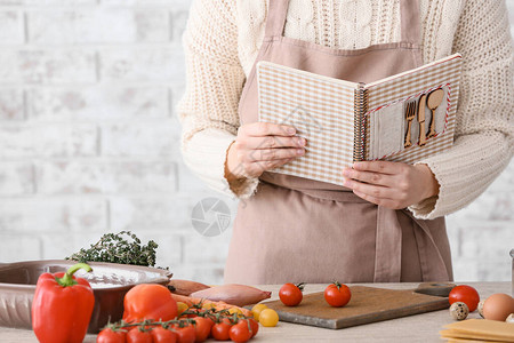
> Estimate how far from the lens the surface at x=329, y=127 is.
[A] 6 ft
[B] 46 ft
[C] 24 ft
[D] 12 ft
[A] 6 ft
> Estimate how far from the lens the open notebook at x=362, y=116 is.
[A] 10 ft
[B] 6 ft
[B] 6 ft
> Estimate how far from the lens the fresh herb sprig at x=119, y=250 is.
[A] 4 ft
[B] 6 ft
[B] 6 ft
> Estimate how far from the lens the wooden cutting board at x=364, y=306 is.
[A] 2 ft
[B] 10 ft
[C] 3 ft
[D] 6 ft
[D] 6 ft
